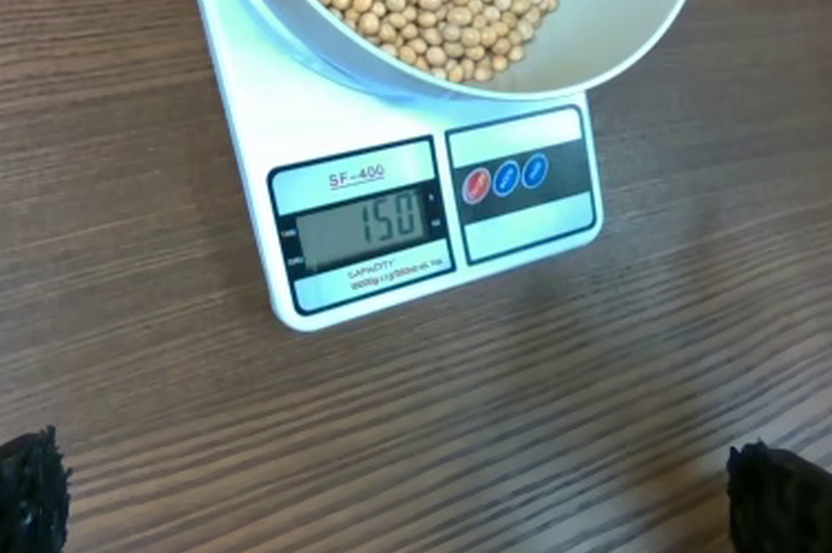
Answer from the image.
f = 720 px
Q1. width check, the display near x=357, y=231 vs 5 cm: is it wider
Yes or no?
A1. No

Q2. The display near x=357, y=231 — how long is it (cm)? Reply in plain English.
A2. Tip to tip, the display near x=357, y=231 measures about 4.8 cm.

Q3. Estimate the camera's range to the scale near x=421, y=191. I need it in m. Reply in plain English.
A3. The scale near x=421, y=191 is at a depth of 0.280 m.

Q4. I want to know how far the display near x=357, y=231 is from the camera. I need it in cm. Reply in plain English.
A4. In camera coordinates, the display near x=357, y=231 has a depth of 27.0 cm.

